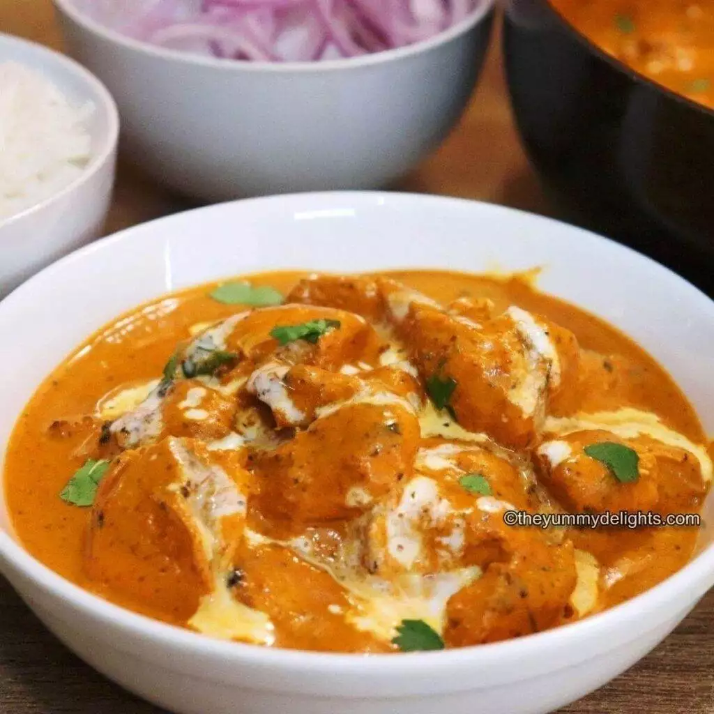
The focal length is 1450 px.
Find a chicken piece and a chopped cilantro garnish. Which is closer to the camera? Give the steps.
Chicken piece: pixel (473, 540), depth: about 33.0 cm
Chopped cilantro garnish: pixel (246, 295), depth: about 42.9 cm
Compare the depths: 33.0 < 42.9
Answer: chicken piece
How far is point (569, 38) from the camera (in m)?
0.417
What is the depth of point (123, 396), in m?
0.391
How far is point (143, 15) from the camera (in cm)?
48.8
